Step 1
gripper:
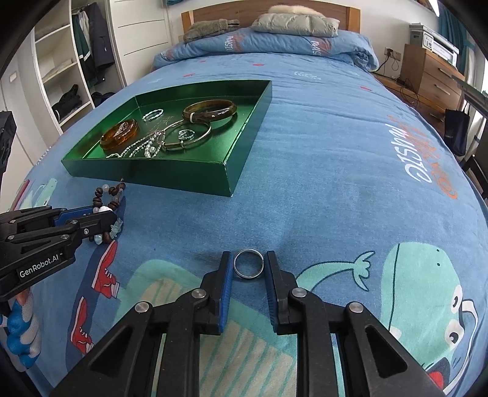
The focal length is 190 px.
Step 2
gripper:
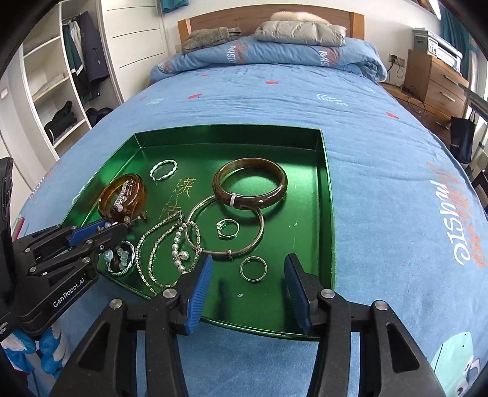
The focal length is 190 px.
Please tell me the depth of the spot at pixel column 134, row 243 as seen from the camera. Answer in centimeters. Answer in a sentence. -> The range from the camera to the spot at pixel column 134, row 243 is 16.5cm.
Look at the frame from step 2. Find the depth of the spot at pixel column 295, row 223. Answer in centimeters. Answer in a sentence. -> The picture puts the spot at pixel column 295, row 223 at a depth of 16.6cm.
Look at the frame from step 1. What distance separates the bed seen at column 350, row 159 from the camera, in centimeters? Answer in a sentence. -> From the lens, the bed seen at column 350, row 159 is about 16.9cm away.
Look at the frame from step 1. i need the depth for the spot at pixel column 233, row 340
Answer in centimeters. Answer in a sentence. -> The camera is separated from the spot at pixel column 233, row 340 by 8.8cm.
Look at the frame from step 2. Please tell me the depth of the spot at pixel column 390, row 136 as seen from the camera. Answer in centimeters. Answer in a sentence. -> Looking through the camera, the spot at pixel column 390, row 136 is about 27.1cm away.
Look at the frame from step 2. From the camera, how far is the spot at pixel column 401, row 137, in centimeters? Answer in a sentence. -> The spot at pixel column 401, row 137 sits 27.1cm from the camera.
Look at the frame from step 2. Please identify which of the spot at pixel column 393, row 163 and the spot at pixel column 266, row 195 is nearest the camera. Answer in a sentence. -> Of the spot at pixel column 393, row 163 and the spot at pixel column 266, row 195, the camera is closer to the spot at pixel column 266, row 195.
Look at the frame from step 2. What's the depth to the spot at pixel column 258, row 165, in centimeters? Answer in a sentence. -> The camera is separated from the spot at pixel column 258, row 165 by 20.6cm.
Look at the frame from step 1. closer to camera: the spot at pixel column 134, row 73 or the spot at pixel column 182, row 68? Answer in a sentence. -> Of the two, the spot at pixel column 134, row 73 and the spot at pixel column 182, row 68, the one nearest the camera is the spot at pixel column 182, row 68.
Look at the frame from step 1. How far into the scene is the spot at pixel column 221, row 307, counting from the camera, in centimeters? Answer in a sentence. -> From the lens, the spot at pixel column 221, row 307 is about 6.9cm away.
